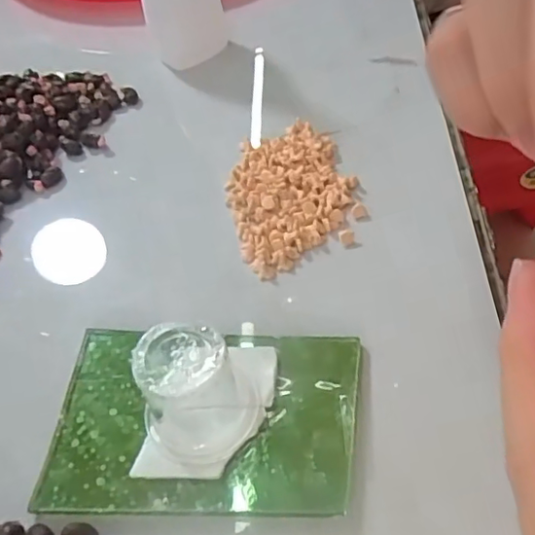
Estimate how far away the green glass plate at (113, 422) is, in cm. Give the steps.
Edges: (58, 420), (356, 430)
Real size: about 10.4 cm
Apparent size = sqrt((356 - 58)^2 + (430 - 420)^2) = 298 px
Focal length: about 580 px
Depth = focal length * real size / apparent size = 580 * 10.4 / 298 = 20.2 cm
